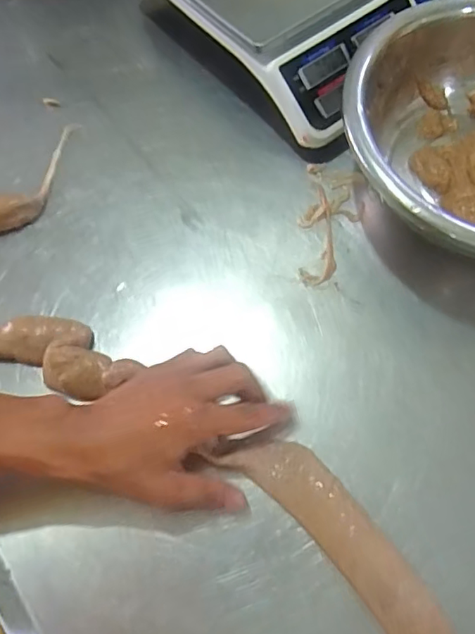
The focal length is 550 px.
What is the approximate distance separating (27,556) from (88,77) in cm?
48.5

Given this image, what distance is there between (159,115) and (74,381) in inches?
11.87

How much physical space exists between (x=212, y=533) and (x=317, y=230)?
0.917 ft

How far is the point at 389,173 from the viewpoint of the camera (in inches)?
16.95

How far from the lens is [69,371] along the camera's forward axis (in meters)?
0.473

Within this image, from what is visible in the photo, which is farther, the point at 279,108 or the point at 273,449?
the point at 279,108

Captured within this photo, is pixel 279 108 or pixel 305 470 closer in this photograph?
pixel 305 470

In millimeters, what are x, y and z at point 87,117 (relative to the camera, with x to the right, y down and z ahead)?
(-164, -220, 596)

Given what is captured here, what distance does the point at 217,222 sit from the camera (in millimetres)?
548

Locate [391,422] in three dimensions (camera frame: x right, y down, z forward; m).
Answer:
(0.132, 0.088, 0.469)

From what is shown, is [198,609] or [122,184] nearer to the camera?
[198,609]

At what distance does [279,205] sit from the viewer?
542mm

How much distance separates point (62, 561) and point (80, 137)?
0.398m

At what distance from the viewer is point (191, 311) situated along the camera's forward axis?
0.520 m

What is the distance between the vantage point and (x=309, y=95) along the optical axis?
0.518 m

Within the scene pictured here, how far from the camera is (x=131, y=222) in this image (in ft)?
1.799

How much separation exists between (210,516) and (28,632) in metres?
0.142

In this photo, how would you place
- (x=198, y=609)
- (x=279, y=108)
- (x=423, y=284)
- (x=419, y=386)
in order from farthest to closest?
1. (x=423, y=284)
2. (x=279, y=108)
3. (x=419, y=386)
4. (x=198, y=609)

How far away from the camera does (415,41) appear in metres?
0.497

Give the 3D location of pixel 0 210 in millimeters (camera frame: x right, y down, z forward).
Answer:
(-223, -103, 532)

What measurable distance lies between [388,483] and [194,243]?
279 mm

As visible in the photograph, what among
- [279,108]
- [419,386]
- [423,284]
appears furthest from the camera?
[423,284]

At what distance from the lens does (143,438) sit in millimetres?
398
